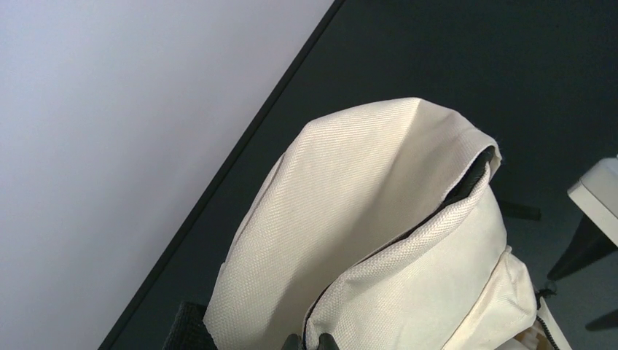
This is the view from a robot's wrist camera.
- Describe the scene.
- A cream-coloured fabric bag with a dark opening fills the middle of the view. Behind it are a dark surface and a pale, plain surface that meet along a diagonal edge. Part of a white object with dark legs or supports shows at the right.
- If I'm looking through this camera, how far away is the student bag at pixel (379,219)? Tell me briefly.
- I'd estimate 6.6 in.
- How far does the camera sit from the point at (205,237)? Tell me briefly.
- Roughly 21.8 in from the viewpoint.
- please estimate depth for the point at (578,52)
Tell me briefly.
- 17.5 in from the camera.
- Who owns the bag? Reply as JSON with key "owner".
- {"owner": "can't tell from the photo"}
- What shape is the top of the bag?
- Rounded and curved
